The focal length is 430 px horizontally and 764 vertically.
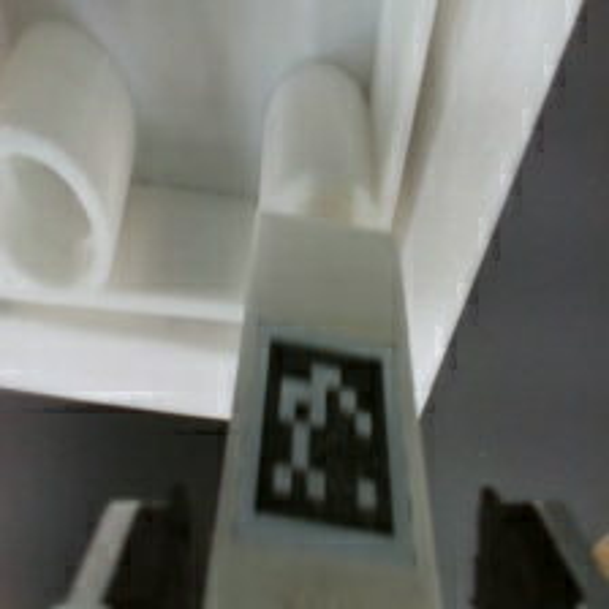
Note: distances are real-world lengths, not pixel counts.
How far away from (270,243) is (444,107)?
0.041 metres

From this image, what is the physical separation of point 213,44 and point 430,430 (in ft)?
0.457

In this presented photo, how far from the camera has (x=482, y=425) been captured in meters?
0.198

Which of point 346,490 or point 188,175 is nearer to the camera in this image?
point 346,490

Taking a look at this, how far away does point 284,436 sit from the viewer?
0.069 m

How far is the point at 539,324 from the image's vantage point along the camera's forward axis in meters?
0.167

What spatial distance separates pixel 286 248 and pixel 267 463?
28 millimetres

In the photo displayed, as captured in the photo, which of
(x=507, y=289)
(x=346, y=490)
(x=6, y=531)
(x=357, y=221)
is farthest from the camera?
(x=6, y=531)

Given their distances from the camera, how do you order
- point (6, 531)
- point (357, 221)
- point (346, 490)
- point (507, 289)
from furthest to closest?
point (6, 531) → point (507, 289) → point (357, 221) → point (346, 490)

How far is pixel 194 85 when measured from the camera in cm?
11.9

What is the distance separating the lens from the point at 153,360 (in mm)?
126

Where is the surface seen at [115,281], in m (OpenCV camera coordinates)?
(-0.053, -0.003, 0.119)

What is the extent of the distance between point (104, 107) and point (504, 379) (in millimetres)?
160

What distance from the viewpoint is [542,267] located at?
0.154 metres

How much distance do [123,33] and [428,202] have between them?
8.1cm

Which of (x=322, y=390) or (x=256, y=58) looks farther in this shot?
(x=256, y=58)

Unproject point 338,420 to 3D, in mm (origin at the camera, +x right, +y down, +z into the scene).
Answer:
(5, 11, 72)

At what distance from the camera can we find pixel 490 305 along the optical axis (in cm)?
16.2

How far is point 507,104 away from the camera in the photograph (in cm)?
9.2

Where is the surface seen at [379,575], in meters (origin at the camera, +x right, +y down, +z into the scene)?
(0.010, 0.022, 0.062)

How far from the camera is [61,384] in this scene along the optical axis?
0.426 ft

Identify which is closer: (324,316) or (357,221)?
(324,316)

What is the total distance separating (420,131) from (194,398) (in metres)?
0.080
